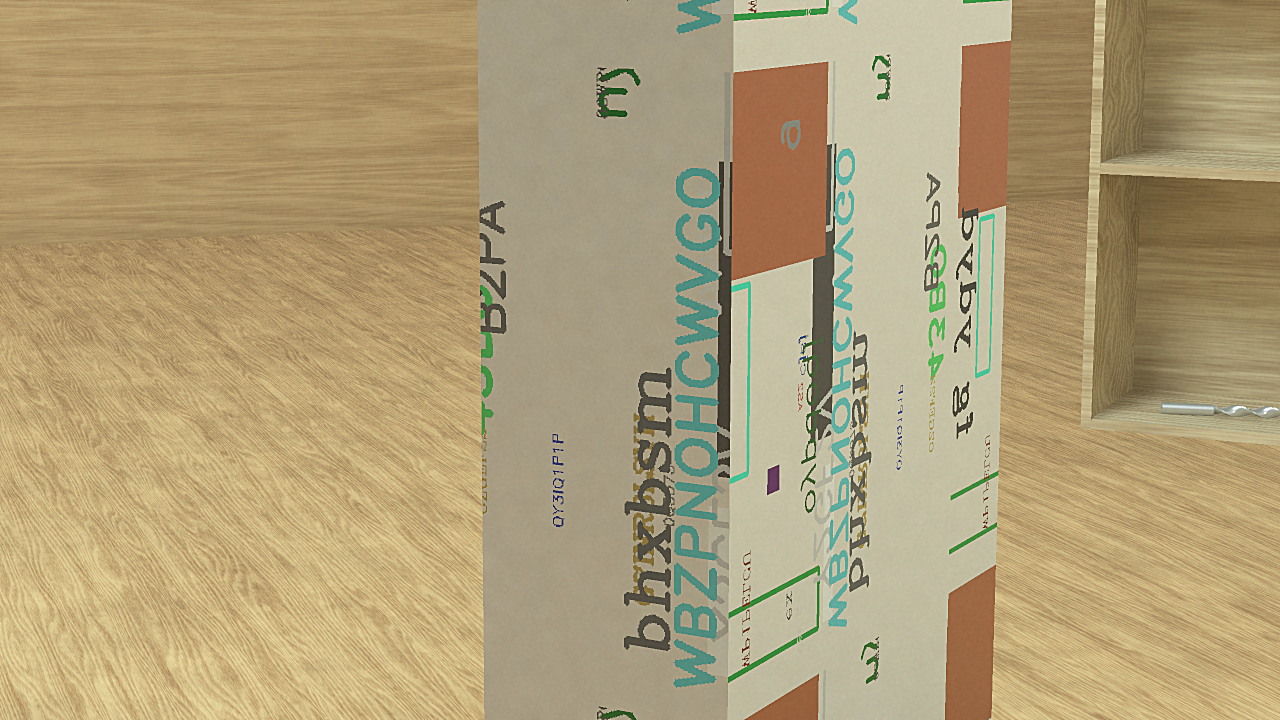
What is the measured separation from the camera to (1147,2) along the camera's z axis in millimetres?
2371

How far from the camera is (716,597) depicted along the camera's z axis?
1.069ft

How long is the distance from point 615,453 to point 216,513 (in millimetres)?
1668

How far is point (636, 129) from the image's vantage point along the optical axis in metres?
0.321

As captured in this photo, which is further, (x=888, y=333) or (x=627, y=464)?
(x=888, y=333)

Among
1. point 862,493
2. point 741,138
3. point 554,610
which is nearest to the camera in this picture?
point 741,138

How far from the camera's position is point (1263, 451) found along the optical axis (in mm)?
2197

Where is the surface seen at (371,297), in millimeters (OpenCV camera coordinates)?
(-339, -79, 3080)

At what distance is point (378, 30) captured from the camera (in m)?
3.707

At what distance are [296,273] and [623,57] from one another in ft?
9.855

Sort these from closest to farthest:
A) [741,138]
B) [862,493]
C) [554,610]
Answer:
[741,138], [554,610], [862,493]

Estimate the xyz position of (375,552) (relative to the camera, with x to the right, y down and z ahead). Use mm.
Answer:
(-199, 145, 1840)

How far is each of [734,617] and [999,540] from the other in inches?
62.13

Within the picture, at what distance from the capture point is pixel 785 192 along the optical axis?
1.079 ft

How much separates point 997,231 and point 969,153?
0.063 ft

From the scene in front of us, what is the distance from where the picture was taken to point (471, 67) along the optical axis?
3.768 metres

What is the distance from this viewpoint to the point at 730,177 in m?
0.315

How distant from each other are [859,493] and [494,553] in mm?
56

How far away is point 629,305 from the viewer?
0.325 meters

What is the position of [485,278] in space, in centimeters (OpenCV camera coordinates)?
(-2.1, -1.1, 33.6)

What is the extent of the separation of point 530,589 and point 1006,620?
53.47 inches
